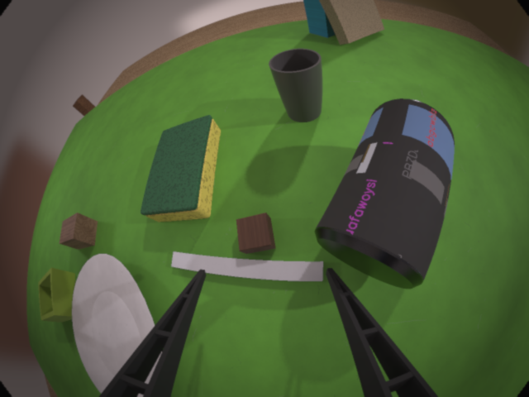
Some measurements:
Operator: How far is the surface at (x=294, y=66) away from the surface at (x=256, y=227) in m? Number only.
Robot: 0.165
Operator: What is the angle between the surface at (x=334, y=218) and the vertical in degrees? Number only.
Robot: 40
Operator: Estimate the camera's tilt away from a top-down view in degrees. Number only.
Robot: 28
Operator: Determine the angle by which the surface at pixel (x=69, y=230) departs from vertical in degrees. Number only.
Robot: 89
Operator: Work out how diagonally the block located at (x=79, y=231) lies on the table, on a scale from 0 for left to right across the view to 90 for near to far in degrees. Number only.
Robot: 9
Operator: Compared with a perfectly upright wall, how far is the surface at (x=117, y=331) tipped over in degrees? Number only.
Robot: 90
